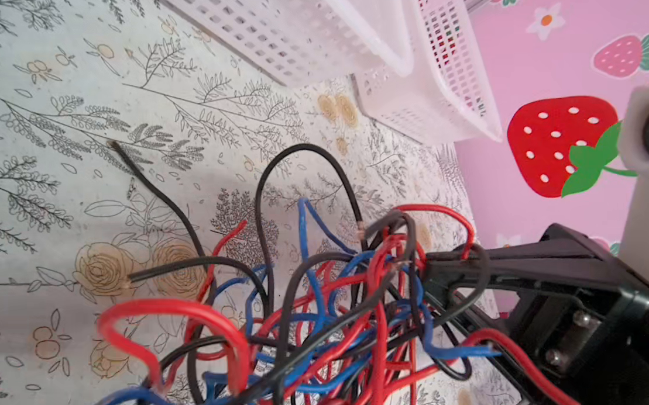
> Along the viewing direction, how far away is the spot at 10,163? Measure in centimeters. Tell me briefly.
From the viewpoint of this photo, the spot at 10,163 is 18.0 centimeters away.
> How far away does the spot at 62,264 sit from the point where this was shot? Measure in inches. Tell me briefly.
The depth of the spot at 62,264 is 7.1 inches.
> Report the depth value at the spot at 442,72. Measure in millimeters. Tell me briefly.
From the lens, the spot at 442,72 is about 638 millimeters away.
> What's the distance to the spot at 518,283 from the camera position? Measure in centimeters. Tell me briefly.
Measured from the camera, the spot at 518,283 is 16.7 centimeters away.
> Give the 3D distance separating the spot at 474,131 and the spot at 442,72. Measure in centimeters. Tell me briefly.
The estimated distance from the spot at 442,72 to the spot at 474,131 is 15.8 centimeters.
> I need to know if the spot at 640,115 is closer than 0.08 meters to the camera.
no
